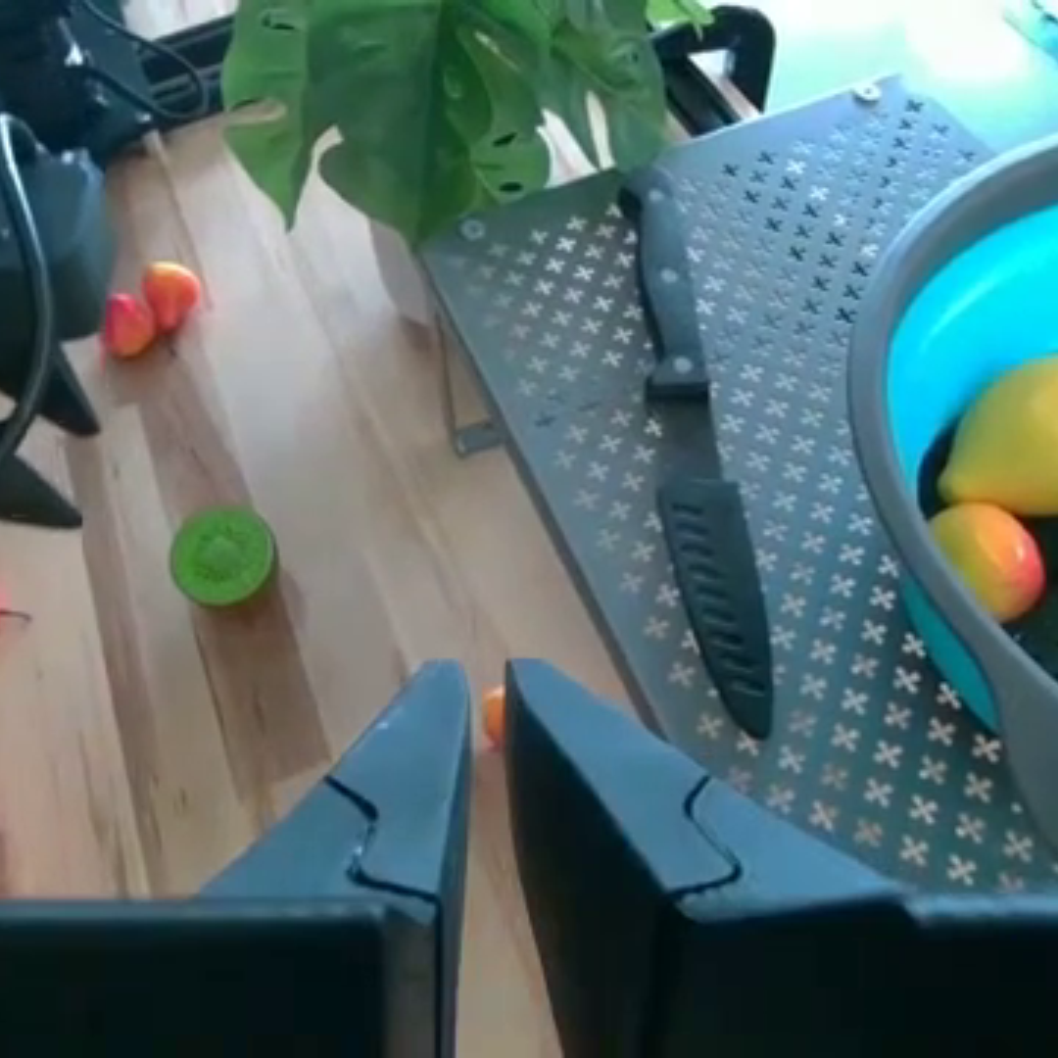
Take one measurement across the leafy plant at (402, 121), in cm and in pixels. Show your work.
Real span ≈ 16.7 cm
Edges: (242, 121), (662, 121)
Apparent span = 662 − 242 = 420 px
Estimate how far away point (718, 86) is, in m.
0.569
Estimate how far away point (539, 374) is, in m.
0.327
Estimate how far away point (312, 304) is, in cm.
54.1
